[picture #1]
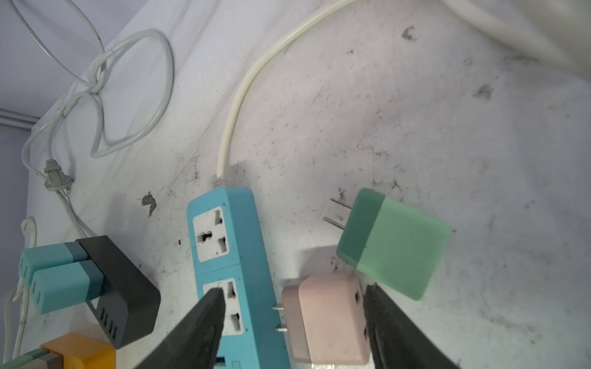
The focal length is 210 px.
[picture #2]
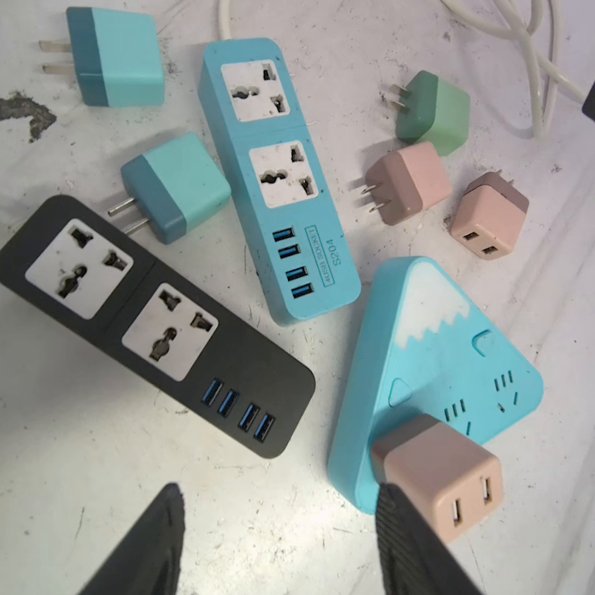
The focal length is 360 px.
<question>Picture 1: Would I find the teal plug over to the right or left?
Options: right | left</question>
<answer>left</answer>
